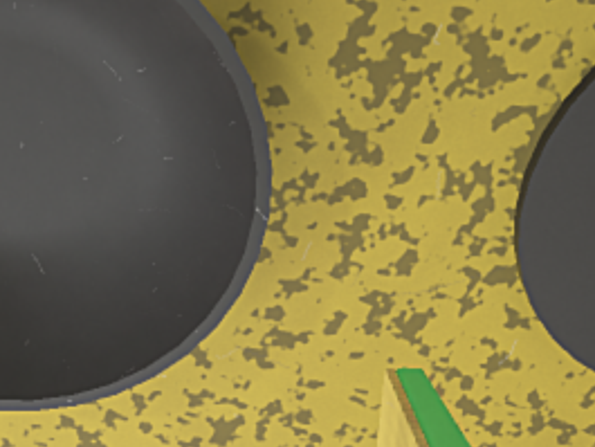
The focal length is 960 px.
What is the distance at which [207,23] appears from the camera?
168mm

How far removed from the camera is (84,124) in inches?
7.85

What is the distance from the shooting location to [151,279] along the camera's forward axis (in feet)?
0.682

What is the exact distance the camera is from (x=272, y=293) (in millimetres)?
228

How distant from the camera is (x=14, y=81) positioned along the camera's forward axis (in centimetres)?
19.4

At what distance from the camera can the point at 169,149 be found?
201 millimetres
